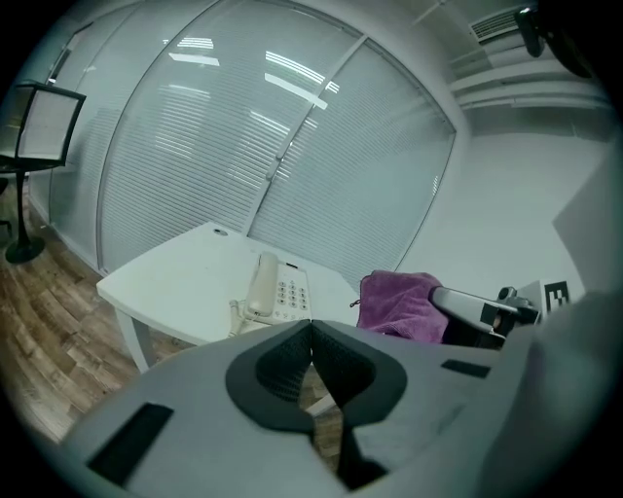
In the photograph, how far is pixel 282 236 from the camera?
0.800 metres

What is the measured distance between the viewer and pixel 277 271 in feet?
1.309

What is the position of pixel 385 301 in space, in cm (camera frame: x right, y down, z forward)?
(9.3, 6.7, 17.0)

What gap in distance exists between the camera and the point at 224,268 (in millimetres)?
388

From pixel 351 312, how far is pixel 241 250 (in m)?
0.499

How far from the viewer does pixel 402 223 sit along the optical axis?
946 millimetres

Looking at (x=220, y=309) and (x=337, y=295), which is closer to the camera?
(x=220, y=309)

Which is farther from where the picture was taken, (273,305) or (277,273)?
(277,273)

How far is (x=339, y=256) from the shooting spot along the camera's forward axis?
3.018 ft

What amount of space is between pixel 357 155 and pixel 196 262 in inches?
35.32

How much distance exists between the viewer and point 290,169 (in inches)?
27.12

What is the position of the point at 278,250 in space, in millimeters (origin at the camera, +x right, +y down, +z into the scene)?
(-184, 10, 787)

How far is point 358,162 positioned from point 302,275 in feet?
2.328

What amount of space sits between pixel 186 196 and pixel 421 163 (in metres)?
1.477

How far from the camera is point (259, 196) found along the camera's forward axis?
2.223ft

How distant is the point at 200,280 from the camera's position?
0.293 meters

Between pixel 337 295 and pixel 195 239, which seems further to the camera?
pixel 337 295
